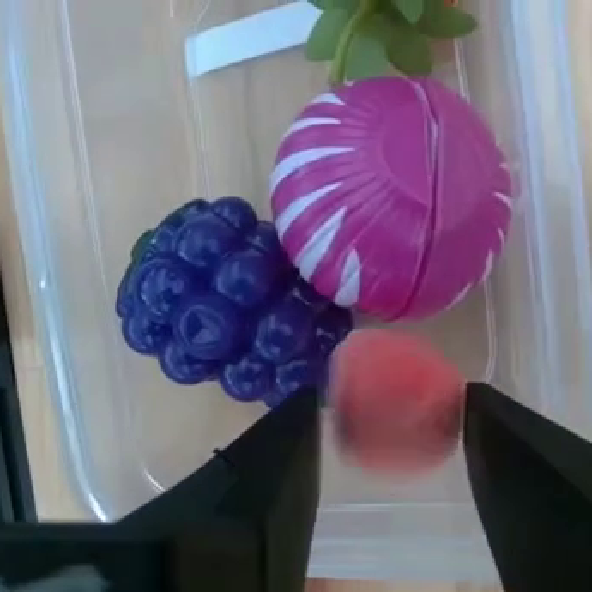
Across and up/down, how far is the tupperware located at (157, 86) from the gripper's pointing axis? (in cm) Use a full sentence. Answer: The alignment correction needed for the tupperware located at (157, 86) in the gripper frame is 6.9 cm left and 6.1 cm up.
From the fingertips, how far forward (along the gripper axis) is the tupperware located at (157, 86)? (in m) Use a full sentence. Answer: The forward distance from the fingertips along the gripper's pointing direction to the tupperware located at (157, 86) is 0.095 m.
